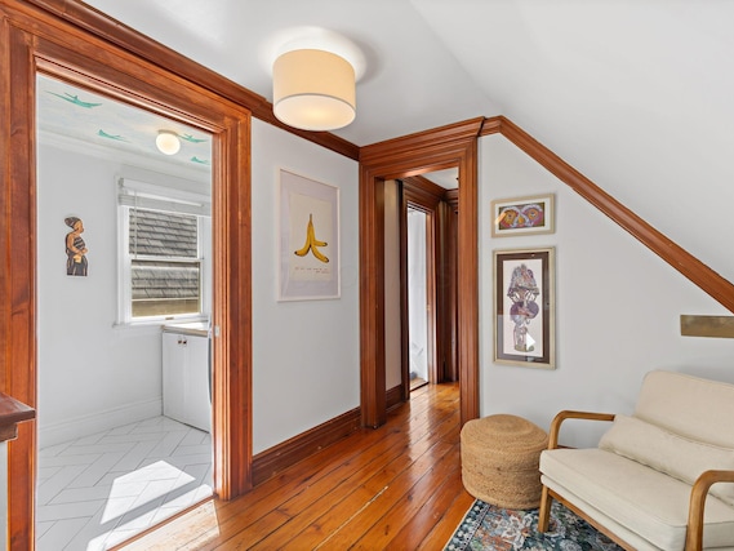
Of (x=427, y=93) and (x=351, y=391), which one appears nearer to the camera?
(x=427, y=93)

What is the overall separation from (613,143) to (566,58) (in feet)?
1.86

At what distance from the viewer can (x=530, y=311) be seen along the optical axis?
8.60ft

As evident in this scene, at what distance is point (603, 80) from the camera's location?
144 centimetres

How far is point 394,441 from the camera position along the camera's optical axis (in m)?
2.97

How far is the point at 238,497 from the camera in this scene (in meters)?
2.20

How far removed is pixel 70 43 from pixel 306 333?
2.01 m

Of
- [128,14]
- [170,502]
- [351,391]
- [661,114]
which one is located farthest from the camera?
[351,391]

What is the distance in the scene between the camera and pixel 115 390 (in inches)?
130

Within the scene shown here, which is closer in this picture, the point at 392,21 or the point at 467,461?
the point at 392,21

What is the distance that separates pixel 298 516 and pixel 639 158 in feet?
8.16

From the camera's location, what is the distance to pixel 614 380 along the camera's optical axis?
2.36m

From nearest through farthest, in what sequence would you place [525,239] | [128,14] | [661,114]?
[661,114] → [128,14] → [525,239]

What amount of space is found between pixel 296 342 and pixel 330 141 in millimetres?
1590

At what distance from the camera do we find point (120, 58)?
5.80 feet

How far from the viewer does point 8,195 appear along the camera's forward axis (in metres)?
1.45

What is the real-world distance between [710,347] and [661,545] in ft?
4.32

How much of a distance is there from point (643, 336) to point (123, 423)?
4.09 metres

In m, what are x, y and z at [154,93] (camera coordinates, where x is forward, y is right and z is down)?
(1.90, -1.07, -0.92)

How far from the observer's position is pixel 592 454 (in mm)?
1798

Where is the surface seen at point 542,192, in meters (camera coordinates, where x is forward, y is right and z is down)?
(2.59, 1.22, -0.57)

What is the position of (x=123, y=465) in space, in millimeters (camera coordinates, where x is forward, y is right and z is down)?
(2619, -1689, 1314)

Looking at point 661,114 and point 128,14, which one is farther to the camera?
point 128,14
